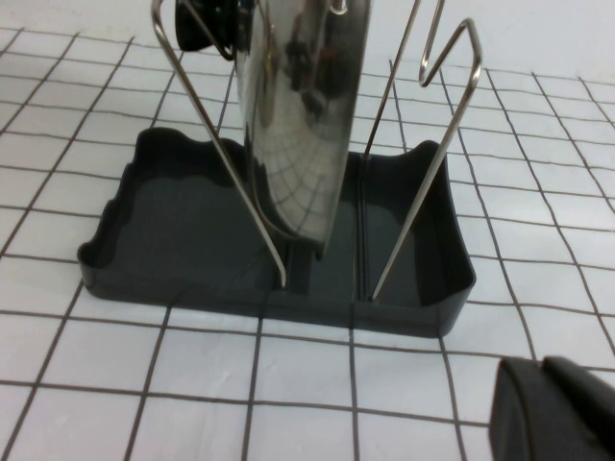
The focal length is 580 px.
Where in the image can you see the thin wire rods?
(436, 165)

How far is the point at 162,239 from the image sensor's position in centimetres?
36.1

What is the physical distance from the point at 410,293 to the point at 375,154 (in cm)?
12.0

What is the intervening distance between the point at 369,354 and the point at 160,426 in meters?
0.113

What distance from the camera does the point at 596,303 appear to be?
369mm

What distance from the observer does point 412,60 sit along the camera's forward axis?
0.594 metres

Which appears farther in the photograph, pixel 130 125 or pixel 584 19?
pixel 584 19

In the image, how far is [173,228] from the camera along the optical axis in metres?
0.369

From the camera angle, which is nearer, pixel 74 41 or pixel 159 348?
pixel 159 348

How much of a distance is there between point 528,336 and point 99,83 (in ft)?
1.271

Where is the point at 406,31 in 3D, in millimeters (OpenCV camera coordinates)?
(91, -192, 531)

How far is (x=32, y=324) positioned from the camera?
11.90 inches

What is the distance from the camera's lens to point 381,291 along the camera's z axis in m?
0.349

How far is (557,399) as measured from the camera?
9.6cm

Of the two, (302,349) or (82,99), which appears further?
(82,99)

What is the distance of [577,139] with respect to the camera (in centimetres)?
52.3

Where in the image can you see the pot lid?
(299, 115)

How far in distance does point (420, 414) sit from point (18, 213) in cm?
26.4

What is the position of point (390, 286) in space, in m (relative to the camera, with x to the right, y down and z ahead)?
(0.051, 0.026, 0.354)
